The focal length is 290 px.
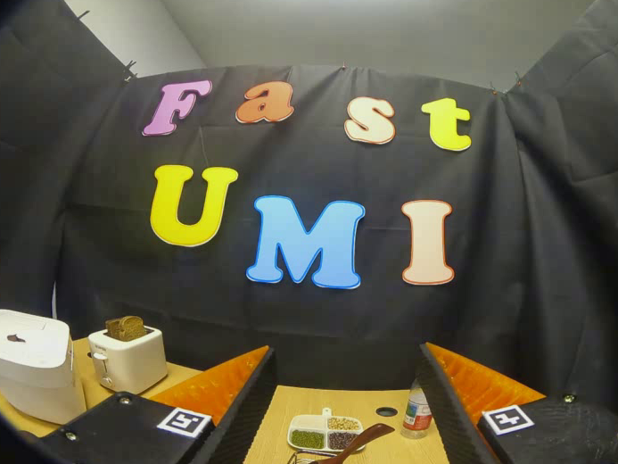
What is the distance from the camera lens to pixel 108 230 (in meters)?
0.94

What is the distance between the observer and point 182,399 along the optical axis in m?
0.09

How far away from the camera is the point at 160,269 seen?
0.91 meters

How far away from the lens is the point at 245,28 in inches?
73.36

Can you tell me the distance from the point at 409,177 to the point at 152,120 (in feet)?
3.60

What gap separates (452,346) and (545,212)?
0.55m

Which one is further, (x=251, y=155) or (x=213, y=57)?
(x=213, y=57)

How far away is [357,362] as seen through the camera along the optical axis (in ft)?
2.57

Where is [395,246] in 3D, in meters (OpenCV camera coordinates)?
(0.266, 0.052, 0.854)

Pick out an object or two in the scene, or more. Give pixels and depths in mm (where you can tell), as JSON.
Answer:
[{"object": "wooden spoon", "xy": [344, 450]}, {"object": "toaster", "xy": [129, 359], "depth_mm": 514}]

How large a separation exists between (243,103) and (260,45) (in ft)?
5.50

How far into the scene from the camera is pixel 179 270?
907 millimetres

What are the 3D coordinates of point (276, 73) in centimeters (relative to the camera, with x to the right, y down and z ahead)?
(-17.0, -78.7, 108.6)

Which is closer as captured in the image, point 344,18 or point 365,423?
point 365,423

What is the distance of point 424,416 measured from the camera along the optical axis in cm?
41.3

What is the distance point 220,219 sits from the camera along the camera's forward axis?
92.8cm

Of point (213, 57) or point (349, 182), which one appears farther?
point (213, 57)

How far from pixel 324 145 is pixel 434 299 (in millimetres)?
692
